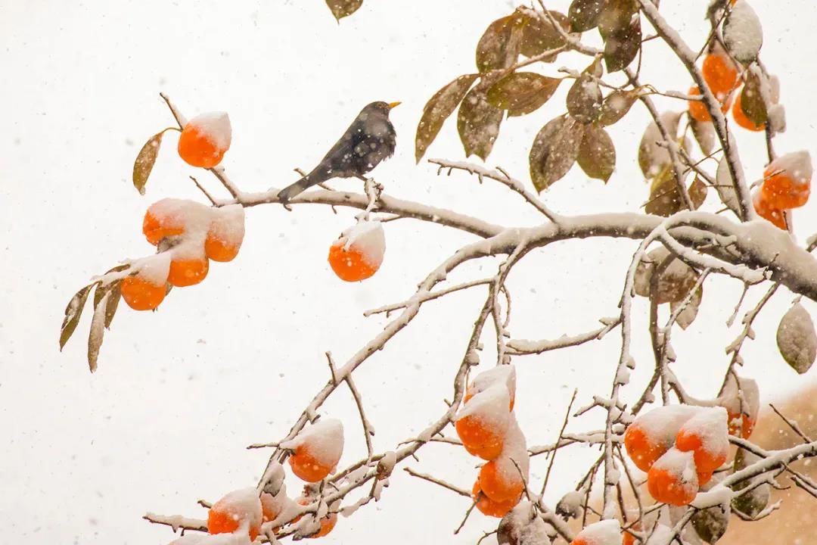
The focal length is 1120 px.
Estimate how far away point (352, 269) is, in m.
1.458
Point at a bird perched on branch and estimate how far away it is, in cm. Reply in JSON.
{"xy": [353, 150], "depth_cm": 188.4}
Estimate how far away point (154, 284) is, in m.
1.388
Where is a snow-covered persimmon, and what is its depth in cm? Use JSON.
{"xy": [358, 252], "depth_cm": 144.1}
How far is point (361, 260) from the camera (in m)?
1.449
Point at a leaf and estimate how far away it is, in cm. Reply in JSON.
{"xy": [439, 112], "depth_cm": 167.1}
